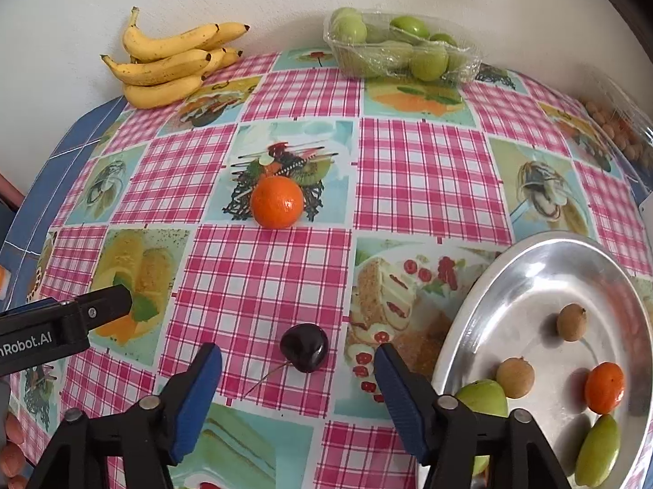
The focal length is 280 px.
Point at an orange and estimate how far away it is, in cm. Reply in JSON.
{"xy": [277, 200], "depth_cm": 17.4}
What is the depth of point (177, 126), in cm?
28.5
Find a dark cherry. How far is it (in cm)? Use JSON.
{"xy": [305, 343], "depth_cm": 14.6}
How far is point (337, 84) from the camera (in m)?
0.261
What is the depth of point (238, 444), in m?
0.149
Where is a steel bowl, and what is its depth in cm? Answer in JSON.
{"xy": [507, 317], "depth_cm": 14.0}
